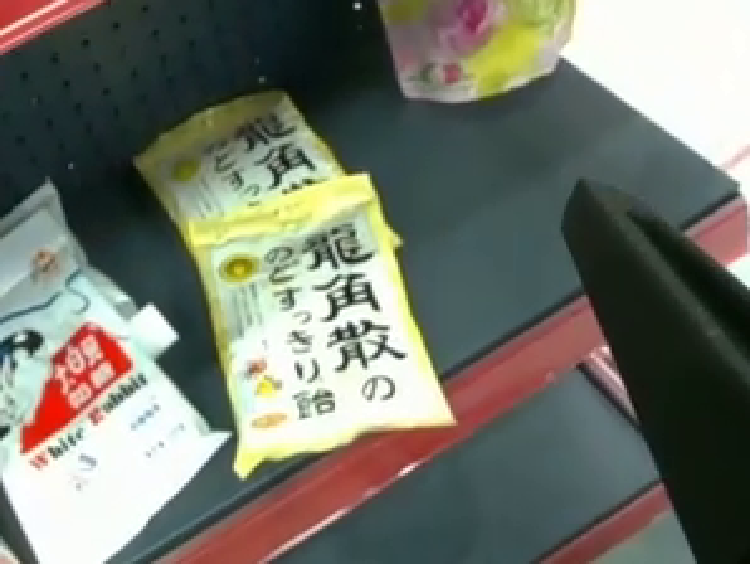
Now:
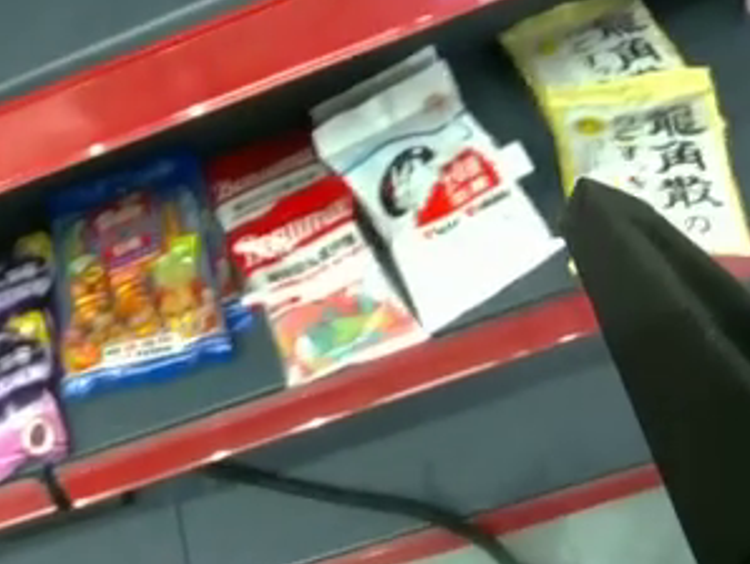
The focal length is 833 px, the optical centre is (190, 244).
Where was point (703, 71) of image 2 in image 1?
[364, 178]
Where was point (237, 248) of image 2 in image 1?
out of view
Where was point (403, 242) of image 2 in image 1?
[14, 474]
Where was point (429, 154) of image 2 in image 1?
[36, 341]
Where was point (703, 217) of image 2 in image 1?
[385, 377]
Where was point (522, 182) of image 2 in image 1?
[161, 360]
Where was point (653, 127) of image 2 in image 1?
[313, 259]
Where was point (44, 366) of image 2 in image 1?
out of view
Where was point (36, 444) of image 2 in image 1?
out of view
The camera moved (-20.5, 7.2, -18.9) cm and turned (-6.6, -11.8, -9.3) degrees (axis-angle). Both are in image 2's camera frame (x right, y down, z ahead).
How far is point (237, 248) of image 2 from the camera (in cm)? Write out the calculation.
Match in image 1: out of view, so can't triangulate
Depth ≈ 76.7 cm
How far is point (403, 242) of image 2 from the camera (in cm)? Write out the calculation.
Match in image 1: (14, 474)
Lens distortion: small
Without the rotation = (14, 474) rotated by (6.6, 11.8, 9.3) degrees = (164, 353)
Parallax in x = 164 − 403 = -239 px
Pixels from centre = 164 − 190 = -26 px
Depth = (focal length × move right − pixels from centre × move ahead) / parallax = (833 × (-20.5) − (-26) × (-18.9)) / (-239) = (-17076.5 − 491.4) / (-239) = -17567.9 / (-239) = 73.5 cm
